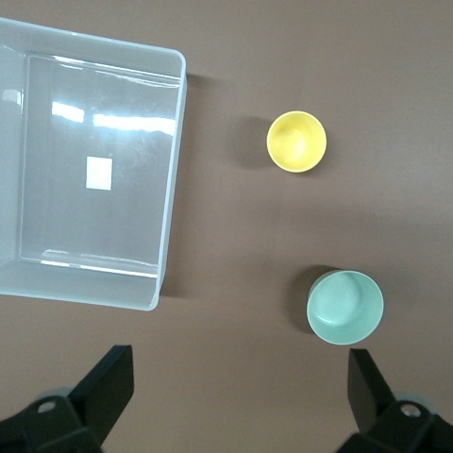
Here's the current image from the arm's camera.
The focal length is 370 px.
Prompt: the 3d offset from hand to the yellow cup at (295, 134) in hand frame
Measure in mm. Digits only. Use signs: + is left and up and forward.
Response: (-56, 170, 388)

